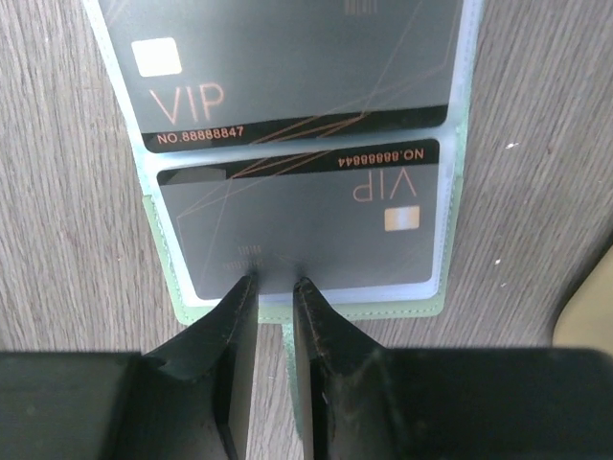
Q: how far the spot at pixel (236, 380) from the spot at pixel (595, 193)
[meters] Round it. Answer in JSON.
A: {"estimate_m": 0.13}
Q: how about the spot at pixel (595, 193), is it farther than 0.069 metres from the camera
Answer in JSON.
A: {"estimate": true}
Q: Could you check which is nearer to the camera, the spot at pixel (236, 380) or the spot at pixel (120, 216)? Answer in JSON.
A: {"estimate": "spot at pixel (236, 380)"}
